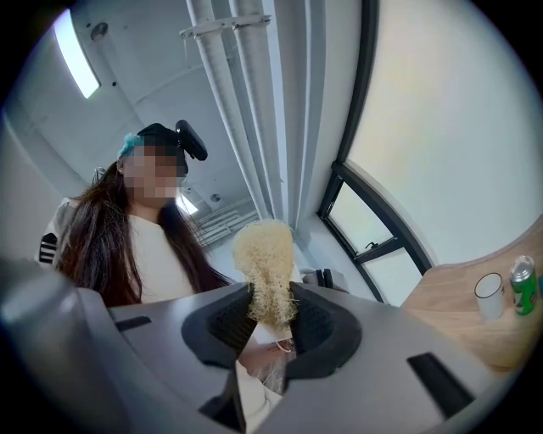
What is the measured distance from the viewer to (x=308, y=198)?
1414 mm

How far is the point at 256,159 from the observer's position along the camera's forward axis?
1.067 m

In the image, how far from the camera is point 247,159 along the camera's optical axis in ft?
2.991

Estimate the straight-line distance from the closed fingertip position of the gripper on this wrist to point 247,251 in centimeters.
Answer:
2.9

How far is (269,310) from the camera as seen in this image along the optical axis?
0.093 metres

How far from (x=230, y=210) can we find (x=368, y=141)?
256.5 centimetres

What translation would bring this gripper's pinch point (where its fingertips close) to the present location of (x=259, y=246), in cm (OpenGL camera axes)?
(-0.5, 2.9, -0.2)

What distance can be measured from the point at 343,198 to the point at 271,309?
4.794ft

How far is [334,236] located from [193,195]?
2464mm

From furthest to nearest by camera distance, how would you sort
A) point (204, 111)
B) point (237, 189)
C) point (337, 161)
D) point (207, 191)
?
point (237, 189) > point (207, 191) > point (204, 111) > point (337, 161)

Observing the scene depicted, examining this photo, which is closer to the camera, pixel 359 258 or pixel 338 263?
pixel 359 258

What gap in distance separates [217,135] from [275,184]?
47.62 inches

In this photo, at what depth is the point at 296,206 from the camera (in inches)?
70.34

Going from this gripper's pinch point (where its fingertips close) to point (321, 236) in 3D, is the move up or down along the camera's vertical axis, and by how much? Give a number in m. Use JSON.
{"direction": "down", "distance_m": 0.209}

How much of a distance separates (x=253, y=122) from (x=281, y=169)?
1.776ft

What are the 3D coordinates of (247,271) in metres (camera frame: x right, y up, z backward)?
(-0.022, -0.045, -0.104)

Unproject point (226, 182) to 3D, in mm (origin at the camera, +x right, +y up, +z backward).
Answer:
(-852, 674, -2275)

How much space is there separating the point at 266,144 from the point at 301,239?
73.25 inches

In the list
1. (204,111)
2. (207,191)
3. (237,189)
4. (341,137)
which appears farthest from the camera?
(237,189)

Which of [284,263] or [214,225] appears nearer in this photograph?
[284,263]

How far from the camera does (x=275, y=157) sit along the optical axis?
3.311ft

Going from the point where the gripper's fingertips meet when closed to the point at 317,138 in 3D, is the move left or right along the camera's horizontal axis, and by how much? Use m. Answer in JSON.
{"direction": "right", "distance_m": 0.318}

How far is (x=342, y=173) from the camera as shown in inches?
41.06

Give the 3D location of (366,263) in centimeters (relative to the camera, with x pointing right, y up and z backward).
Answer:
(115.8, -55.2, -134.0)

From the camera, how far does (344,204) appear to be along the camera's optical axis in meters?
1.323

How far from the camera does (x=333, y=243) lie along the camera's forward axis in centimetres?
169.7
